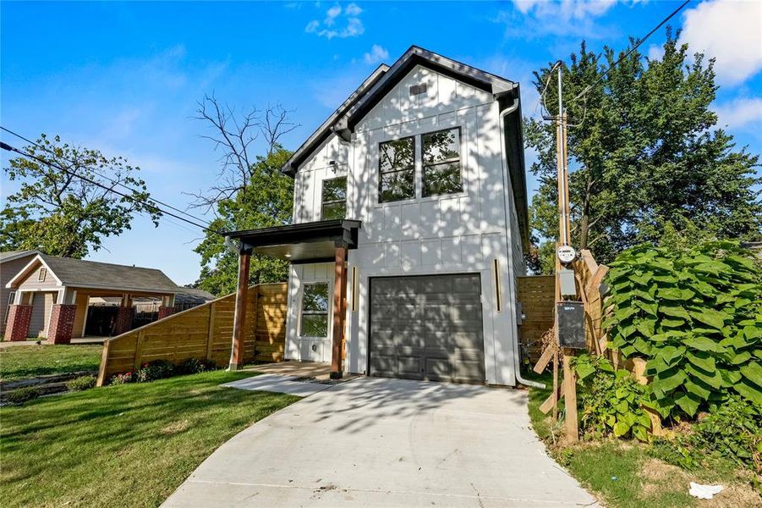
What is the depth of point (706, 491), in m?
2.562
